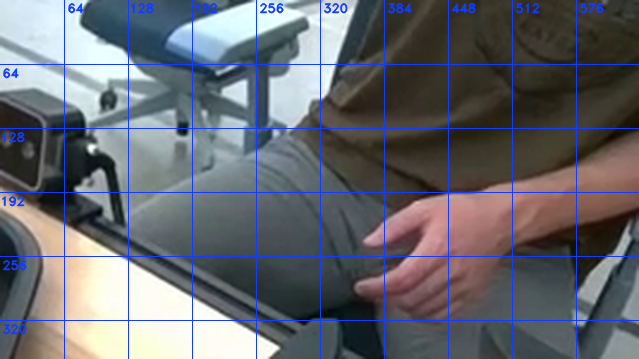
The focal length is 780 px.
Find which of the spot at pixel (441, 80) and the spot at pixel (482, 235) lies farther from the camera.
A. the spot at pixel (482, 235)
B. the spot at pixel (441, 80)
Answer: B. the spot at pixel (441, 80)
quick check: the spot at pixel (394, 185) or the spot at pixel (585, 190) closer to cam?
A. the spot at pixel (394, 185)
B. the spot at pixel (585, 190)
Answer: B. the spot at pixel (585, 190)
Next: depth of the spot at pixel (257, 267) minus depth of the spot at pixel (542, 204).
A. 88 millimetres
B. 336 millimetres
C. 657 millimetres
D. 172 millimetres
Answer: A. 88 millimetres
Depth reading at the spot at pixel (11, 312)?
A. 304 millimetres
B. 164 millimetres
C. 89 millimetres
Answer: A. 304 millimetres
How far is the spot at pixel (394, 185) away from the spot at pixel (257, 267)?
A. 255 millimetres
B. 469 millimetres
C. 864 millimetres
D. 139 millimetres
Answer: D. 139 millimetres
